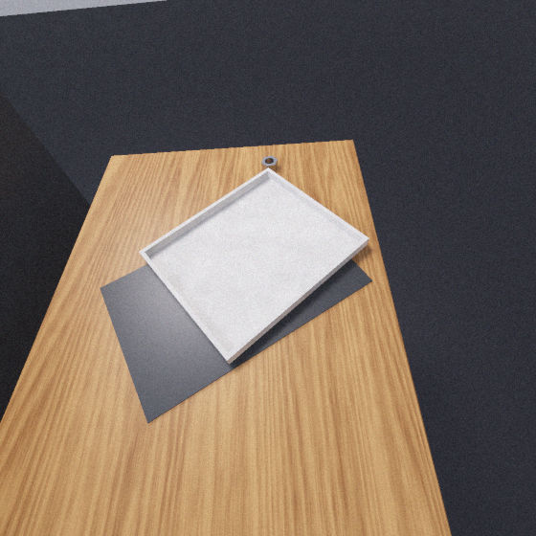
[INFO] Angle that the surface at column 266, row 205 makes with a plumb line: 90°
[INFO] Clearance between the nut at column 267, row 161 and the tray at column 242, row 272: 1.1 centimetres
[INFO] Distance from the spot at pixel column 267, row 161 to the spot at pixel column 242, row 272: 29.0 centimetres
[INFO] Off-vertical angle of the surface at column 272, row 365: 90°
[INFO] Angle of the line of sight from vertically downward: 33°
